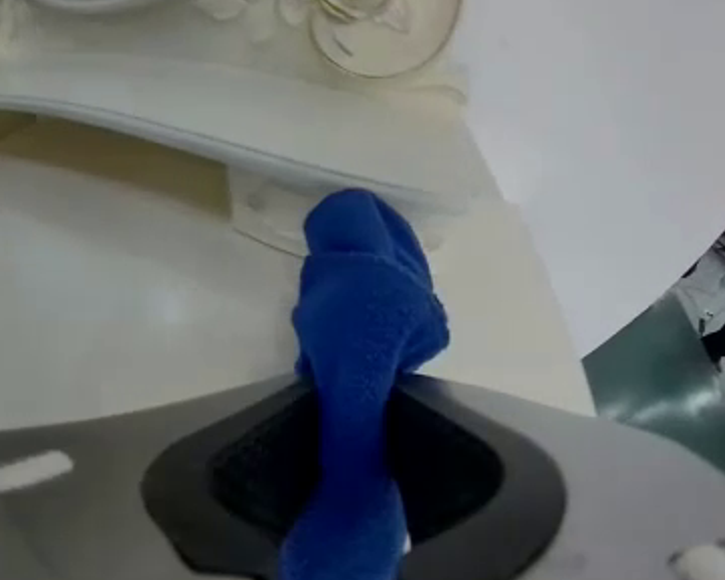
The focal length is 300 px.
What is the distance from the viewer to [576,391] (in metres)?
0.22

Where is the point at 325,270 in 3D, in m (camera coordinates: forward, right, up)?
(0.112, -0.014, 0.007)

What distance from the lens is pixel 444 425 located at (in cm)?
7.8

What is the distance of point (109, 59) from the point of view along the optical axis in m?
0.19

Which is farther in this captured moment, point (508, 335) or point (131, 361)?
point (508, 335)

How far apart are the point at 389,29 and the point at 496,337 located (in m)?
0.25

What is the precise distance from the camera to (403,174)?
0.558 feet

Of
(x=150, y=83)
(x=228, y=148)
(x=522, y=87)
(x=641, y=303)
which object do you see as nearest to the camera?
(x=228, y=148)

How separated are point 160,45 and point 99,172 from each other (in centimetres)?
13.6

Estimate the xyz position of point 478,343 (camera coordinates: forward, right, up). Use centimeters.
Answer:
(22.8, 8.7, -4.2)

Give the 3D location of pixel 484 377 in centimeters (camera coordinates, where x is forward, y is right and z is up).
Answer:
(21.4, 8.6, -6.5)

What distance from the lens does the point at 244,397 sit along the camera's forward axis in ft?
0.29

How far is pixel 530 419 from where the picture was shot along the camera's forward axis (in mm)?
73

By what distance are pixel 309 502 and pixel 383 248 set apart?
0.10m

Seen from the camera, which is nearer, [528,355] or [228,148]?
[228,148]

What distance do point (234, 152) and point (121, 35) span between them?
22.1 cm

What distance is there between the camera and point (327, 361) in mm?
99

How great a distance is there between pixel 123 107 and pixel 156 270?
0.12 metres

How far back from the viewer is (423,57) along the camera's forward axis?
18.8 centimetres

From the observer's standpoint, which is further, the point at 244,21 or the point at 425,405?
the point at 244,21

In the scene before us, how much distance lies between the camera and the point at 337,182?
16.0 centimetres

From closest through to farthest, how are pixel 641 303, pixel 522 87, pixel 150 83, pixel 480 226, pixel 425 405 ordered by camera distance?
pixel 425 405 → pixel 150 83 → pixel 522 87 → pixel 480 226 → pixel 641 303

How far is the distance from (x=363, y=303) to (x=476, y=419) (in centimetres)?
4.8
